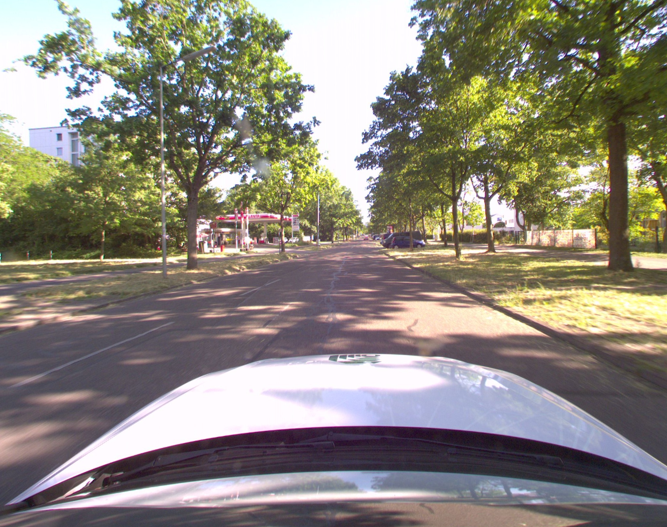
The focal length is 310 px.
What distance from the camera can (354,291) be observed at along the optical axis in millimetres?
8689

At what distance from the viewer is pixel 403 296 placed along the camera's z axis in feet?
25.9

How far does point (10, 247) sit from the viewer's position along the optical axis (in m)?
37.3

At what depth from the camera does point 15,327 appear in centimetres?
710

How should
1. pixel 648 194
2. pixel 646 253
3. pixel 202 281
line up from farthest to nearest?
1. pixel 648 194
2. pixel 646 253
3. pixel 202 281

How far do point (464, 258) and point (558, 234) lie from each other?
1370 centimetres

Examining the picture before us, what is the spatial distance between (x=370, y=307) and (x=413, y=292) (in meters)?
2.04

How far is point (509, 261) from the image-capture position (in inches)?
597

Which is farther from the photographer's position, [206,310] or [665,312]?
[206,310]

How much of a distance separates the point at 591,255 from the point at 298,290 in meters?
17.9

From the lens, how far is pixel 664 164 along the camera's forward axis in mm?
14698

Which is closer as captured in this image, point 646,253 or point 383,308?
point 383,308

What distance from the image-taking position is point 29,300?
9.88 meters

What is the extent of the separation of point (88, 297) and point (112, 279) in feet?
12.3

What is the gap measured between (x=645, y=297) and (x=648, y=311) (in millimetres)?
1538

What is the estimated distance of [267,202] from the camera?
96.4ft

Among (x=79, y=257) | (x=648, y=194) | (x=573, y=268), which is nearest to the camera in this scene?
(x=573, y=268)

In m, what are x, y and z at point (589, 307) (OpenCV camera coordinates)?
(4.87, 0.83, 5.81)

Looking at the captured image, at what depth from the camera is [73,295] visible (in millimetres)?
10428

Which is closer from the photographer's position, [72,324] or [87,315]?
[72,324]

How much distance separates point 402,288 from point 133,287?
29.8ft

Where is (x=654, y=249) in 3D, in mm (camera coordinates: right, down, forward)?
(18886, -803, 17459)

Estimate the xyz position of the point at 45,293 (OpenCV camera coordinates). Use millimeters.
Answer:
(-9137, 888, 10700)
